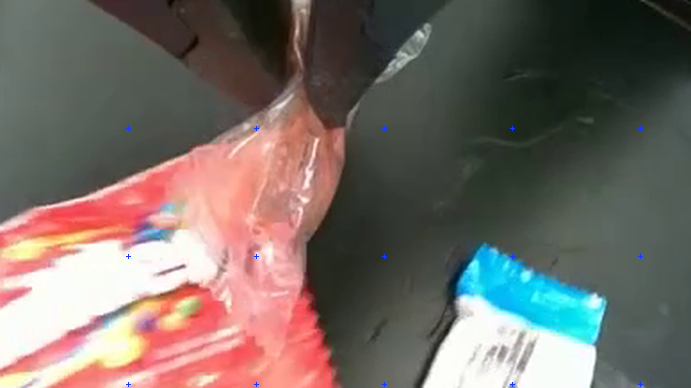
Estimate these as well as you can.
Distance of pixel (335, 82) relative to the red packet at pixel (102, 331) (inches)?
About 2.6 in.
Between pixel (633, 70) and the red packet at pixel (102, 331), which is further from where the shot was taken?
Pixel (633, 70) is more distant.
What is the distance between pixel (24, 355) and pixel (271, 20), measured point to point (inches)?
3.0 in or so.
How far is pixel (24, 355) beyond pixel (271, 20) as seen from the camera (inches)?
by 1.1 in
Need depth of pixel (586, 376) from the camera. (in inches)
4.5 in from the camera.
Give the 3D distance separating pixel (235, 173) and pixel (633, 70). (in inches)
My estimate is 4.2 in.
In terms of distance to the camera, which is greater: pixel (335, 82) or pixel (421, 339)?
That's pixel (421, 339).
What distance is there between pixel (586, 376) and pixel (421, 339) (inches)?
Best guess: 1.4 in.
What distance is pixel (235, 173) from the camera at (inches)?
Looks like 4.5 in.
